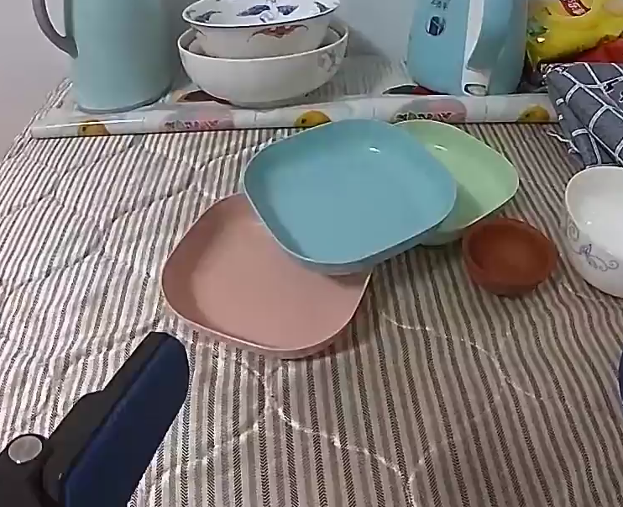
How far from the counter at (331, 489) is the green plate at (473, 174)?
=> 31.1 centimeters.
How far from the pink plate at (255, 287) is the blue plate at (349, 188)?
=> 10.6 centimeters.
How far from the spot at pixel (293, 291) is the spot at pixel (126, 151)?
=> 26.6 centimeters.
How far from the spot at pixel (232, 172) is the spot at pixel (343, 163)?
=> 12.2 centimeters.
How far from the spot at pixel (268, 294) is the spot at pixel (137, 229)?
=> 14.3 centimeters.
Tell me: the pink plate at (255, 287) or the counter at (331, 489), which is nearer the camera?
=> The counter.
